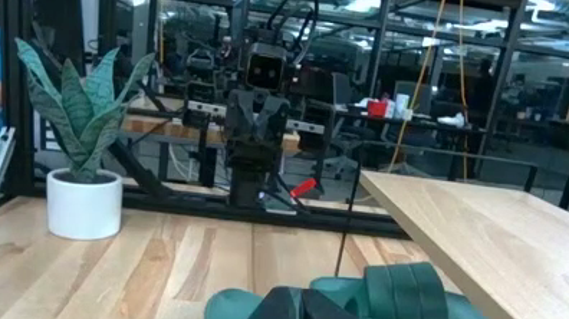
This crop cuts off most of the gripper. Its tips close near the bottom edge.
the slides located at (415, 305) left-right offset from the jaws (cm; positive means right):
13.9
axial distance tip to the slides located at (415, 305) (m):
0.305
